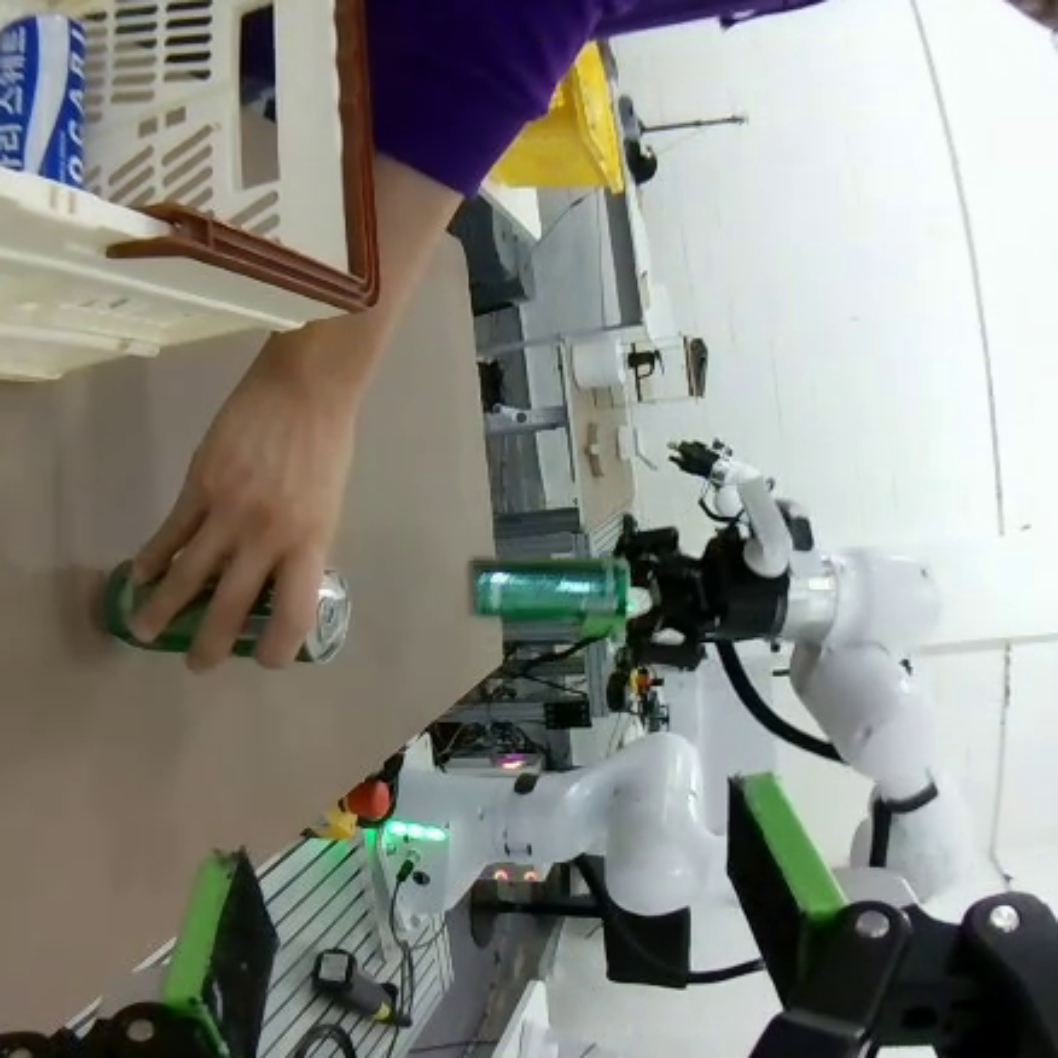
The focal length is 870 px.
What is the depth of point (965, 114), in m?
3.976
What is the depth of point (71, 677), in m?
0.445
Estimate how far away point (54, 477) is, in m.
0.436
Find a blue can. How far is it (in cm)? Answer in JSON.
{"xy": [37, 68], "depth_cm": 35.9}
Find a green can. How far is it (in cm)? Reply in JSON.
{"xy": [585, 593], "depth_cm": 71.1}
